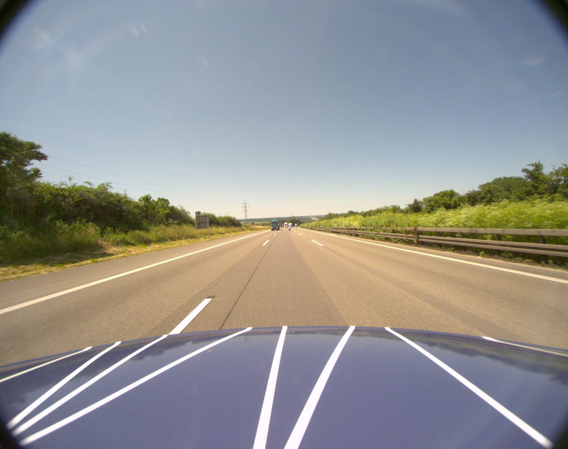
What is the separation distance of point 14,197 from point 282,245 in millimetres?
16522

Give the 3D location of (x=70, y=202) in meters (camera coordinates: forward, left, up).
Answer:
(15.25, 16.43, 1.87)

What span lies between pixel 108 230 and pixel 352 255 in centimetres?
1950

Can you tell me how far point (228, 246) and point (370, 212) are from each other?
242 ft

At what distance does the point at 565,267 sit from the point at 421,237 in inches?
225

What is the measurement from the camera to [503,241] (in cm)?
721

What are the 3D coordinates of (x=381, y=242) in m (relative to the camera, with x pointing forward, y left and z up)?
(15.24, -7.38, -1.18)

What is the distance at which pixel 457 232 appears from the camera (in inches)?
347

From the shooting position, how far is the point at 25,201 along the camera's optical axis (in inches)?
513

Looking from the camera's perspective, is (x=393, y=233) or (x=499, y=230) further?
(x=393, y=233)

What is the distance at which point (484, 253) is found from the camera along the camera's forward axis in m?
8.28

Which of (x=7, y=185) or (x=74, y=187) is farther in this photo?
(x=74, y=187)

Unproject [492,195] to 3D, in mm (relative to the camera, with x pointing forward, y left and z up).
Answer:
(31924, -33208, 4958)

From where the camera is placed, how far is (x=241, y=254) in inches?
473

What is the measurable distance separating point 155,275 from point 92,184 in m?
17.1

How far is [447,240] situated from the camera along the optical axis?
9.46 metres

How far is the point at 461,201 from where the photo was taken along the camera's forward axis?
3844cm

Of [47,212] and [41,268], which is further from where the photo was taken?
[47,212]

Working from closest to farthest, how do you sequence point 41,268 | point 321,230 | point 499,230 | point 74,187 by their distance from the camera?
point 499,230, point 41,268, point 74,187, point 321,230

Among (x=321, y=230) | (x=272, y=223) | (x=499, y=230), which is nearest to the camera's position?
(x=499, y=230)

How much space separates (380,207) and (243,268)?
77609 mm

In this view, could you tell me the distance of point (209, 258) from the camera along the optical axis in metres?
11.0

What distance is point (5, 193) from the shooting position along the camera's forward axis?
1235cm
